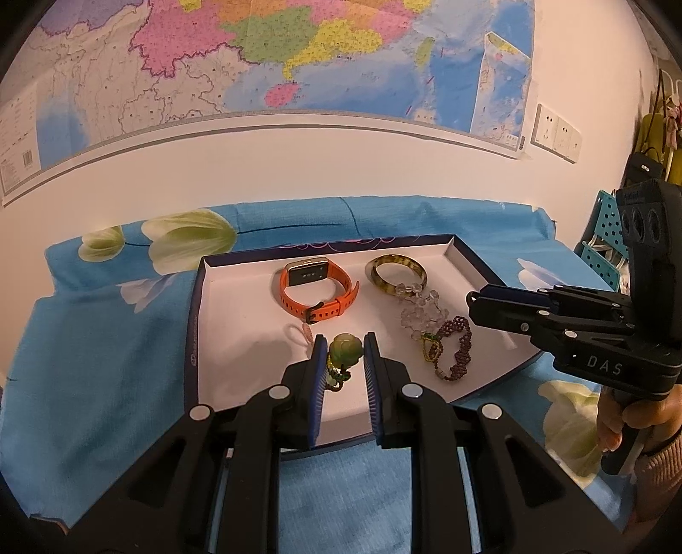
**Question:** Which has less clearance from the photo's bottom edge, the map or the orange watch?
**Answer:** the orange watch

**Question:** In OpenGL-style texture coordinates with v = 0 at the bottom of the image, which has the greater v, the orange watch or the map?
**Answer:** the map

